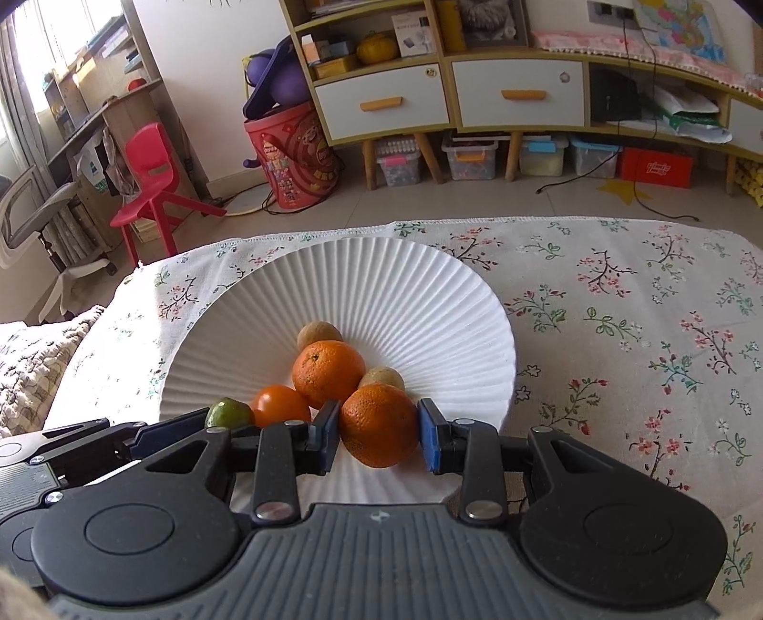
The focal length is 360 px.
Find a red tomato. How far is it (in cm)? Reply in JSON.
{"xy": [276, 403], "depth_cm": 18.0}
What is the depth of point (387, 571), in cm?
4.3
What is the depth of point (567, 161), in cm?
95.6
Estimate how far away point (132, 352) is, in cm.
29.5
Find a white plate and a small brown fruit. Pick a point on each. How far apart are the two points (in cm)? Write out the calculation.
White plate: at (417, 313), depth ≈ 22.3 cm
Small brown fruit: at (319, 330), depth ≈ 22.0 cm
Offset across the image ≈ 6.2 cm
Depth offset = 22.3 - 22.0 = 0.3 cm
Distance = √(offset across the image² + depth offset²) = √(6.2² + 0.3²) = 6.2 cm
